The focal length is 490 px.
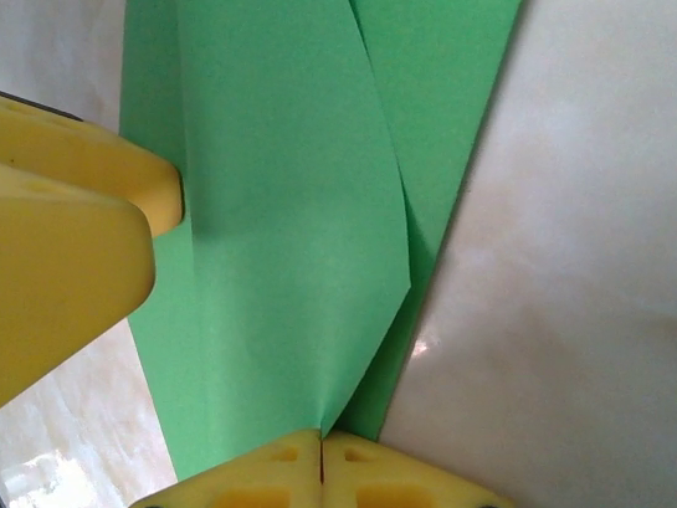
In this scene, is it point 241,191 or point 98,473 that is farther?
point 98,473

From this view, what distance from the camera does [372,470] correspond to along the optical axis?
7.3 cm

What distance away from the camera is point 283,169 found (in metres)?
0.086

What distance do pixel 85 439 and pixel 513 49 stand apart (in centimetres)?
18.5

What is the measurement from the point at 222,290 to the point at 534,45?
2.74 inches

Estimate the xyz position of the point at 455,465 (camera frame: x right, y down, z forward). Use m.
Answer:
(0.018, 0.033, 0.076)

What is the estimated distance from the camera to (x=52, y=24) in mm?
145

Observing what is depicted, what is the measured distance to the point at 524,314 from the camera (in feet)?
0.218

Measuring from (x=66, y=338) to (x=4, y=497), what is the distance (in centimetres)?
28.2

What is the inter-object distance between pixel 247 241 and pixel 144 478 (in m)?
0.099

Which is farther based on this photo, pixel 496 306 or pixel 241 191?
pixel 241 191

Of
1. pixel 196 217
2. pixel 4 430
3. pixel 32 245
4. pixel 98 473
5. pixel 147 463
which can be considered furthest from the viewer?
pixel 4 430

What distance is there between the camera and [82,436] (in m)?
0.174

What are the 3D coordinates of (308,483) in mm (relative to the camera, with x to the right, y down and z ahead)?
(-4, 33, 68)

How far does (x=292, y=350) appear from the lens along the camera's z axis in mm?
91

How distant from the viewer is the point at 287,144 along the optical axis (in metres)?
0.085

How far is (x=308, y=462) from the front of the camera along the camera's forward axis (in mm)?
75

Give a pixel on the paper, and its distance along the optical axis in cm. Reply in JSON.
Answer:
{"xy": [281, 216], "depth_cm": 8.8}
